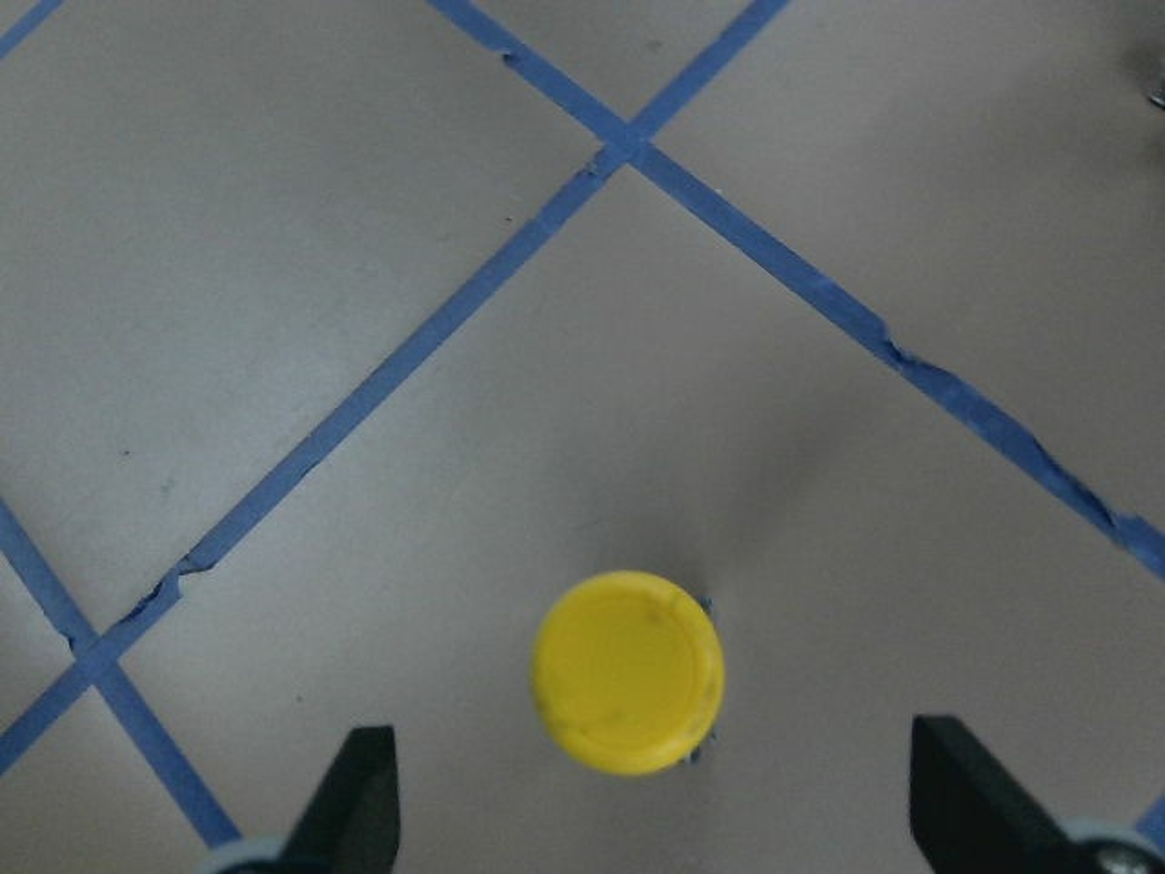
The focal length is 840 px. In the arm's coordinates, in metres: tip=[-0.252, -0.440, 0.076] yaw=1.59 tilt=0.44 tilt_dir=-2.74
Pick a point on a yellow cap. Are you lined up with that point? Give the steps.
Yellow cap: pixel (628, 660)
Where the gripper would land: (650, 748)
Error right in the image ~ -0.004 m
Error up in the image ~ 0.016 m
Image right, in the arm's axes = (cos(yaw), sin(yaw)) = (cos(1.59), sin(1.59)) = (-0.019, 1.000)
Image up, in the arm's axes = (-sin(yaw), cos(yaw)) = (-1.000, -0.019)
Move = error right * image right + error up * image up = -0.004 * (-0.019, 1.000) + 0.016 * (-1.000, -0.019) = (-0.016, -0.004) m
Target = tip + move = (-0.252, -0.440) + (-0.016, -0.004) = (-0.268, -0.444) m
Distance to move = sqrt((-0.016)**2 + (-0.004)**2) = 0.016 m
Lined up (within 0.02 m)? 0.016 < 0.02, so yes
